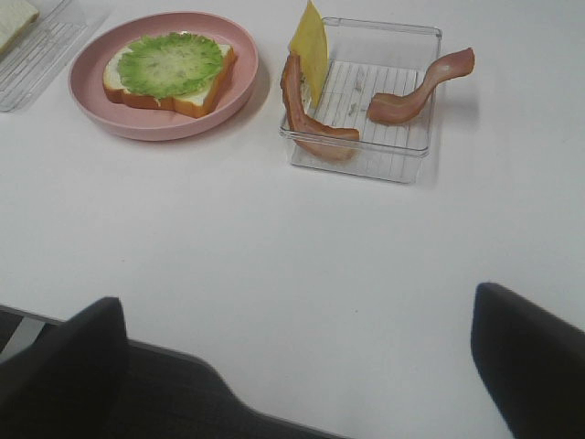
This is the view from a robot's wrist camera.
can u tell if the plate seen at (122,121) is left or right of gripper left
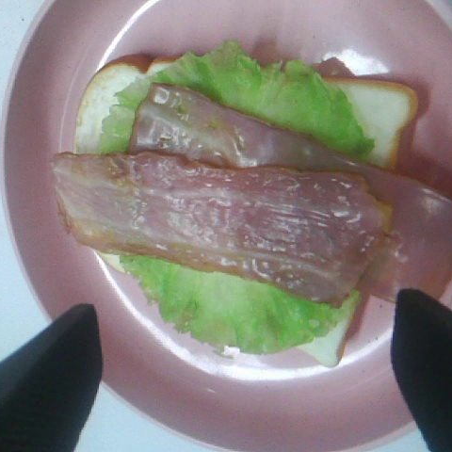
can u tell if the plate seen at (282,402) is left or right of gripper right
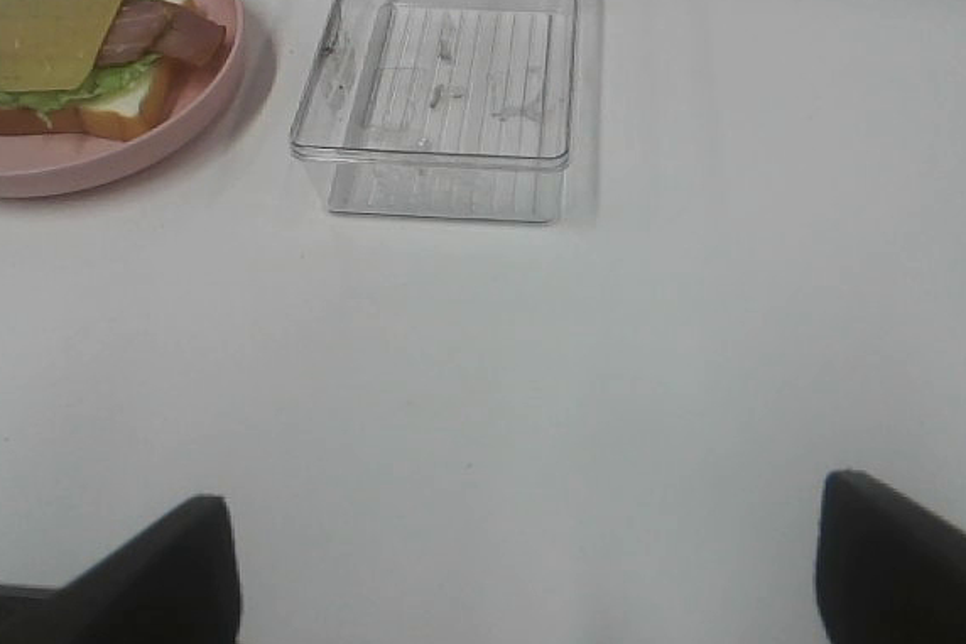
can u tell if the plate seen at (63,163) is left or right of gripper left
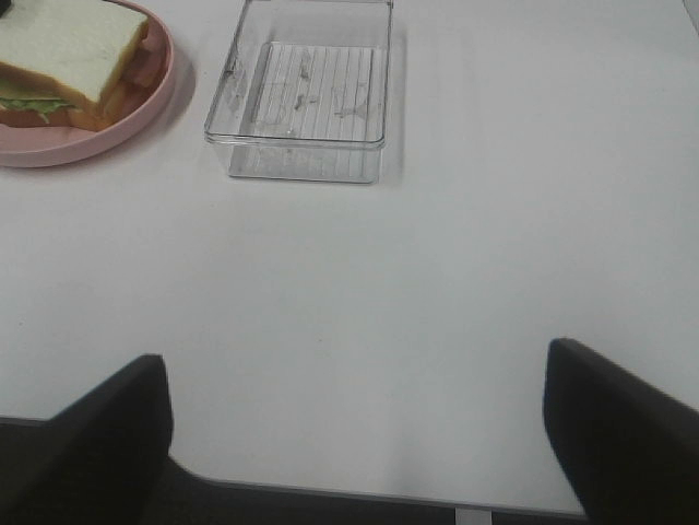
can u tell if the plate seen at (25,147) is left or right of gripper left
